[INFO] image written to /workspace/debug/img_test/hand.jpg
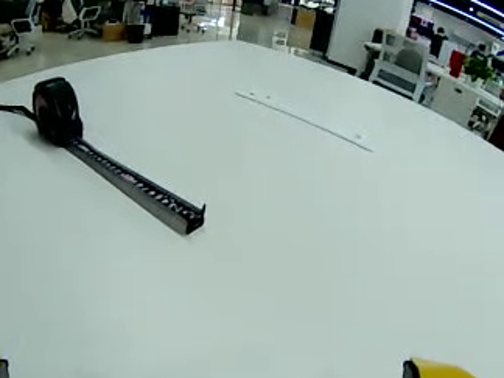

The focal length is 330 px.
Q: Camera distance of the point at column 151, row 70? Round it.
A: It's about 74cm away.
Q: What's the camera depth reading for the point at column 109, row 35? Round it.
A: Close to 411cm.
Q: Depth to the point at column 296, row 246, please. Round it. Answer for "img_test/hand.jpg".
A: The depth is 33cm.
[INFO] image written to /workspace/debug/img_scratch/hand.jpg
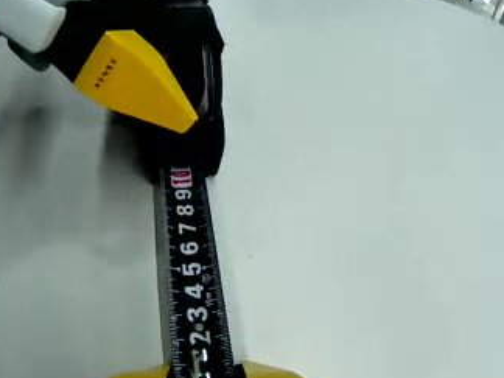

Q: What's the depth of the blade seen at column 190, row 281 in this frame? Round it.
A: I'd estimate 13cm.
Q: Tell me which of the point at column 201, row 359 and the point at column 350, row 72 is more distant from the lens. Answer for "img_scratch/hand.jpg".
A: The point at column 350, row 72 is deeper.
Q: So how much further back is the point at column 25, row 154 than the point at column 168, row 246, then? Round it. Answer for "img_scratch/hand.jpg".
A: It's 4cm farther away.
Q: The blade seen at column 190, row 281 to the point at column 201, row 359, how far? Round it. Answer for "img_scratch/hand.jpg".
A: Roughly 3cm in a straight line.
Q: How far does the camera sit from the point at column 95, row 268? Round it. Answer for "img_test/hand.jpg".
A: Estimated at 25cm.
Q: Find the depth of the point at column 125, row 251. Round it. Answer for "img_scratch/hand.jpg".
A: It's about 15cm away.
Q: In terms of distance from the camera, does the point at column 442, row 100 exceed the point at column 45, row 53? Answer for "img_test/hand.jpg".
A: no
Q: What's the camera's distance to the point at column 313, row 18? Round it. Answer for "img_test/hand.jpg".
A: I'd estimate 580cm.
